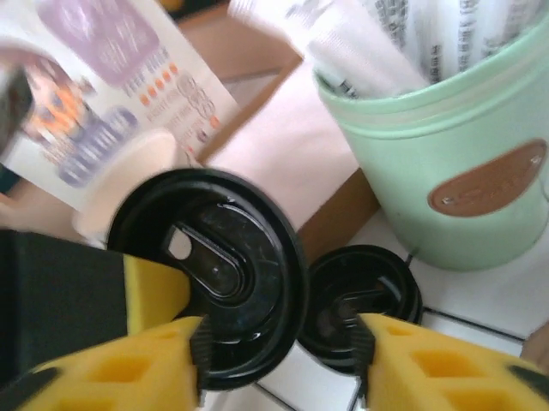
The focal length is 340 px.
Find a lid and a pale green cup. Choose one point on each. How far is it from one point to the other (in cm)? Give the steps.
Lid: at (202, 222), depth ~ 14.6 cm
Pale green cup: at (414, 140), depth ~ 15.4 cm
Gap in the image plane ~ 10.2 cm
Depth gap = 15.4 - 14.6 = 0.8 cm
Straight-line distance = sqrt(gap in the image plane**2 + depth gap**2) = sqrt(10.2**2 + 0.8**2) = 10.2 cm
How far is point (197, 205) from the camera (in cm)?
14.2
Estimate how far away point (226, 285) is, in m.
0.146
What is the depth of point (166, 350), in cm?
7.0
